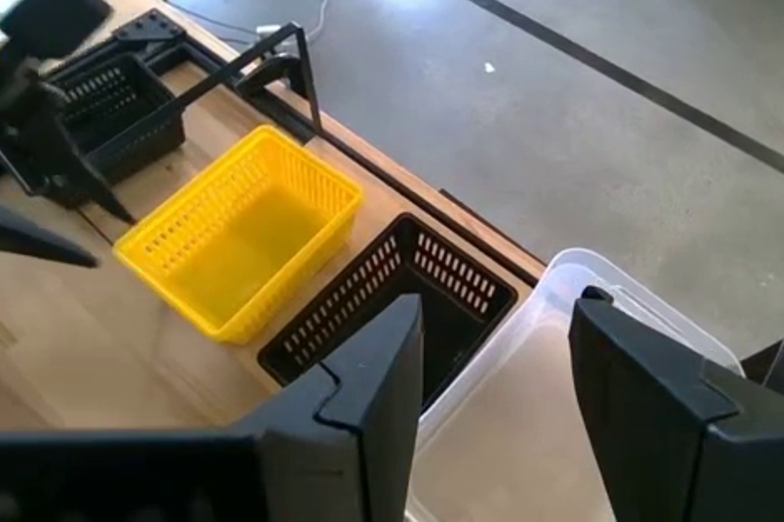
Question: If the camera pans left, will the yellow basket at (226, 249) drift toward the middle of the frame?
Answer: yes

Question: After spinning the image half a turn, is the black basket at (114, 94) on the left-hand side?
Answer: no

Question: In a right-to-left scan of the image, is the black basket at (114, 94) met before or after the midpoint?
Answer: after

